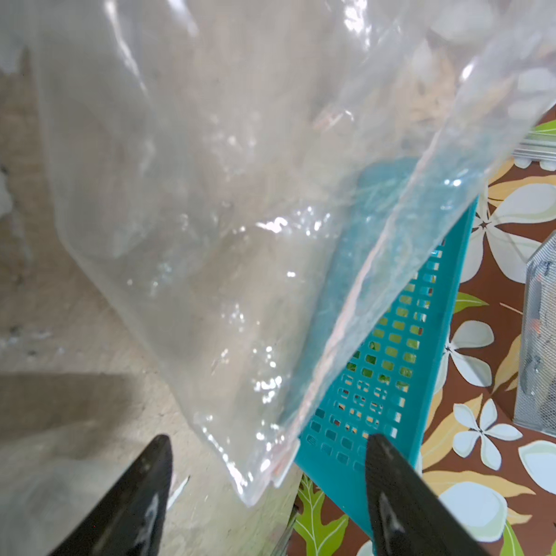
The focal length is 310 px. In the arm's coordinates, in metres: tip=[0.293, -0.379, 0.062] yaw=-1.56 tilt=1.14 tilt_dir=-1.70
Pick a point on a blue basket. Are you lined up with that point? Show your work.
Blue basket: at (379, 396)
Going straight down, the gripper lands at: (155, 392)
Offset right in the picture ≈ 0.124 m
Offset up in the picture ≈ -0.112 m
Picture right, in the arm's axes = (cos(yaw), sin(yaw)) = (cos(-1.56), sin(-1.56)) = (0.011, -1.000)
Picture up, in the arm's axes = (-sin(yaw), cos(yaw)) = (1.000, 0.011)
Move = offset right * picture right + offset up * picture up = 0.124 * (0.011, -1.000) + (-0.112) * (1.000, 0.011) = (-0.111, -0.125) m
Goal = tip + move = (0.293, -0.379) + (-0.111, -0.125) = (0.182, -0.504) m
Length of the move = sqrt((-0.111)^2 + (-0.125)^2) = 0.167 m
Lined up (within 0.02 m)? 0.167 >= 0.02, so no
